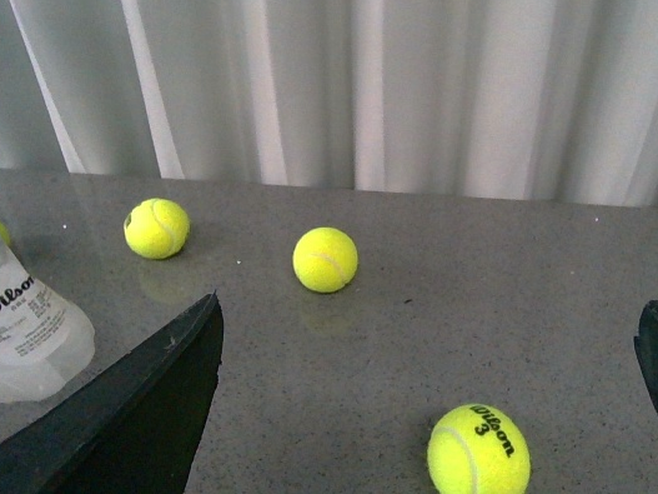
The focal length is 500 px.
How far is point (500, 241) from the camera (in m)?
0.618
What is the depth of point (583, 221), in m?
0.665
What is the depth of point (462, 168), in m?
0.717
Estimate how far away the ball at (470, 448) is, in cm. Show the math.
True size ~ 6.6 cm
Edge pixels: (427, 448), (527, 448)
Apparent size = 527 - 427 = 100 px
Distance = focal length * true size / apparent size = 500 * 6.6 / 100 = 33.0 cm
